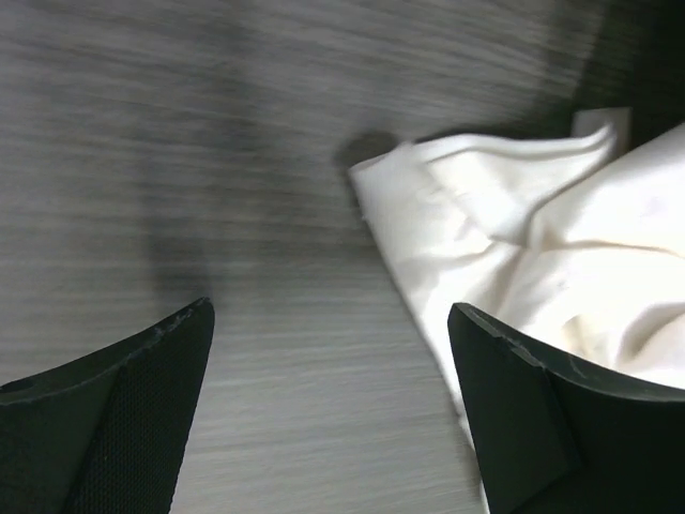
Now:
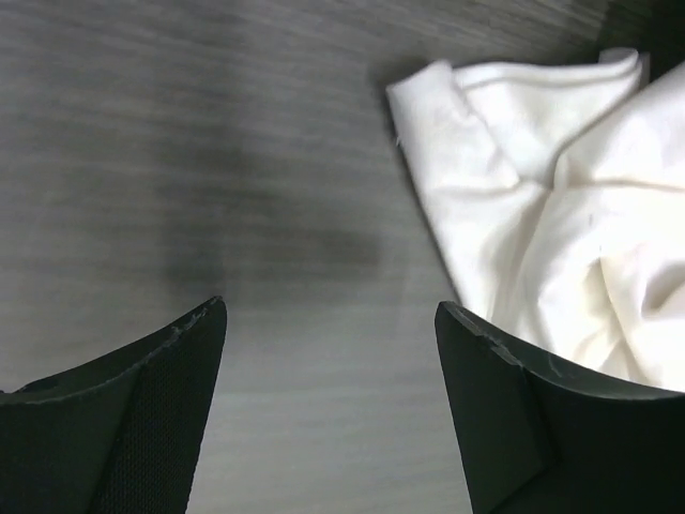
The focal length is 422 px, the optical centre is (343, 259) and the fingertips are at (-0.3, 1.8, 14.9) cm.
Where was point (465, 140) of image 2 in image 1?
[433, 215]
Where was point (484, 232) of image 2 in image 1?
[455, 296]
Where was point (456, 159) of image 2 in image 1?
[424, 231]
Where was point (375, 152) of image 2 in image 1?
[340, 227]
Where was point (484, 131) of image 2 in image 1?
[452, 204]
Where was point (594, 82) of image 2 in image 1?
[565, 154]
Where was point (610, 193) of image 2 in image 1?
[585, 254]
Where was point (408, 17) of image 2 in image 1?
[371, 96]
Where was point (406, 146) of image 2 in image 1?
[372, 222]
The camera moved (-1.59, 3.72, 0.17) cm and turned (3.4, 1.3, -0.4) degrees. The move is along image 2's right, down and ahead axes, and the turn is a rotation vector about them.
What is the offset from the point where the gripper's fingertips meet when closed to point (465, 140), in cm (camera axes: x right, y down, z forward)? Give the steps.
In image 1: (433, 215)
Lens distortion: small
Corrected for the turn = (433, 215) rotated by (-3.4, -1.3, 0.4) degrees = (423, 241)
Shift in y = 241 - 140 = 101 px
Pixels from centre = 241 - 259 = -18 px
Depth = (focal length × move down - pixels from centre × move ahead) / shift = (422 × 3.72 - (-18) × 0.17) / 101 = (1569.84 - (-3.06)) / 101 = 1572.9 / 101 = 15.6 cm
Right of the camera = (x - centre x) × depth / focal length = (465 - 343) × 15.6 / 422 = 4.5 cm
Down from the camera = (y - centre y) × depth / focal length = (140 - 259) × 15.6 / 422 = -4.4 cm
Offset = (right, down, depth) - fingertips = (4.5, -4.4, 15.6) - (-0.3, 1.8, 14.9) = (4.8, -6.2, 0.7) cm
If I closed now, would that point be between the fingertips? no
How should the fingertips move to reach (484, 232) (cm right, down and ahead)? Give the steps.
In image 1: (455, 296)
Lens distortion: small
Corrected for the turn = (455, 296) rotated by (-3.4, -1.3, 0.4) degrees = (445, 322)
Shift in y = 322 - 232 = 90 px
Pixels from centre = 322 - 259 = 63 px
Depth = (focal length × move down - pixels from centre × move ahead) / shift = (422 × 3.72 - 63 × 0.17) / 90 = (1569.84 - 10.71) / 90 = 1559.13 / 90 = 17.3 cm
Right of the camera = (x - centre x) × depth / focal length = (484 - 343) × 17.3 / 422 = 5.8 cm
Down from the camera = (y - centre y) × depth / focal length = (232 - 259) × 17.3 / 422 = -1.1 cm
Offset = (right, down, depth) - fingertips = (5.8, -1.1, 17.3) - (-0.3, 1.8, 14.9) = (6.1, -2.9, 2.4) cm
If I closed now, would that point be between the fingertips? no
